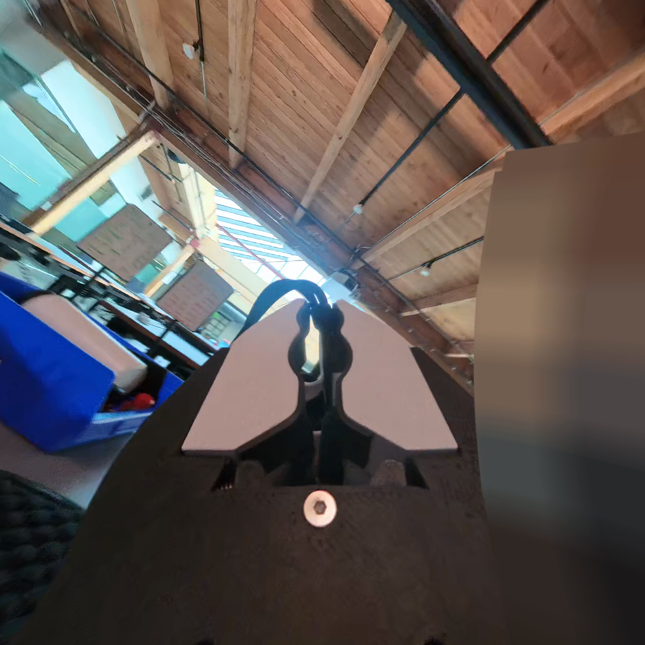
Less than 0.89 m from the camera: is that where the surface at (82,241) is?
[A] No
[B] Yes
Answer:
A
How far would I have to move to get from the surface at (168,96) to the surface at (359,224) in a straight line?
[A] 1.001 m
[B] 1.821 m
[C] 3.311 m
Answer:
C
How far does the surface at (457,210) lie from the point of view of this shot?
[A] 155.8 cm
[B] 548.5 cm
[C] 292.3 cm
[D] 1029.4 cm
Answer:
C
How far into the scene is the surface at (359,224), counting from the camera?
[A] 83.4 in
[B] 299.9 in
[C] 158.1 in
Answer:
C
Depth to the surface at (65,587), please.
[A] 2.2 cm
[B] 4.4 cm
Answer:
B
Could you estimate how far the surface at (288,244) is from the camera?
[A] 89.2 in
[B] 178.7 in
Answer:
B
